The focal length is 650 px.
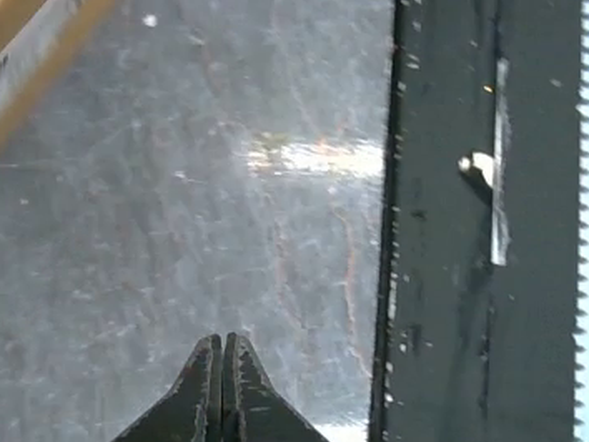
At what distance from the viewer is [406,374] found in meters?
0.398

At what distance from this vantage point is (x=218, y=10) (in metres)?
0.413

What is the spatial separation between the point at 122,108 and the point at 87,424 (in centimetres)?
19.4

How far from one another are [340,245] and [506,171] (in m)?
0.112

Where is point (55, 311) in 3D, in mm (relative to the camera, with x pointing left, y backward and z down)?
(145, -381, 55)

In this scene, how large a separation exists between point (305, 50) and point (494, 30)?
0.119 meters

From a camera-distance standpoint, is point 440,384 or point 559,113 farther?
point 559,113

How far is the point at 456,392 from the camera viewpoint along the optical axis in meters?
0.398

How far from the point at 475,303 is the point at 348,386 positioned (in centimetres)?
9.2

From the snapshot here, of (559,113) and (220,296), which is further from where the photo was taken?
(559,113)

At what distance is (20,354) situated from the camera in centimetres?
37.5

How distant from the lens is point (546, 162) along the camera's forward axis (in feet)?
1.378

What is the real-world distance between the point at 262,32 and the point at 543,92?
0.584ft

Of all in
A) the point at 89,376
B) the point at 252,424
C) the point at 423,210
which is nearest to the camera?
the point at 252,424

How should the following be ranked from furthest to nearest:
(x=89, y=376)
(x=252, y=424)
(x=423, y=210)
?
(x=423, y=210)
(x=89, y=376)
(x=252, y=424)

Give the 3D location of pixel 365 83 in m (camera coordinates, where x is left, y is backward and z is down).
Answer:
(-0.043, -0.417, -0.084)

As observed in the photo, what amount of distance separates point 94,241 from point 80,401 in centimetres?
9.7

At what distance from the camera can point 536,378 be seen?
1.324 feet

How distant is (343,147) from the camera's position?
411 millimetres

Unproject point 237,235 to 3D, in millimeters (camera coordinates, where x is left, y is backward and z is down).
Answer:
(36, -398, 9)

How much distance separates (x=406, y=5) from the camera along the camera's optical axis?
425 mm

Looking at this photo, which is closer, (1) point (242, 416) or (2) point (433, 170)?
(1) point (242, 416)

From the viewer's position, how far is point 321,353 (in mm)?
395
